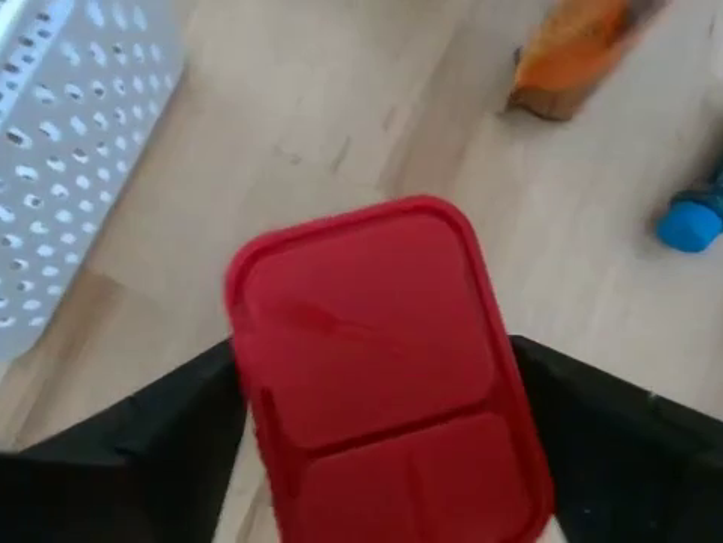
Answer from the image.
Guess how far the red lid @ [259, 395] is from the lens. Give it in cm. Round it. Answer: 8 cm.
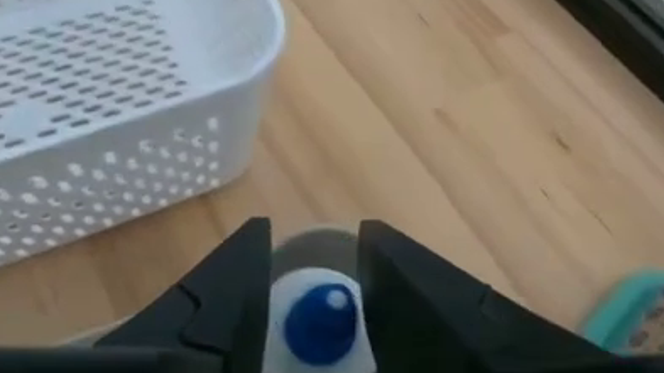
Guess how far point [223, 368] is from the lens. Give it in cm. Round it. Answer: 6 cm.
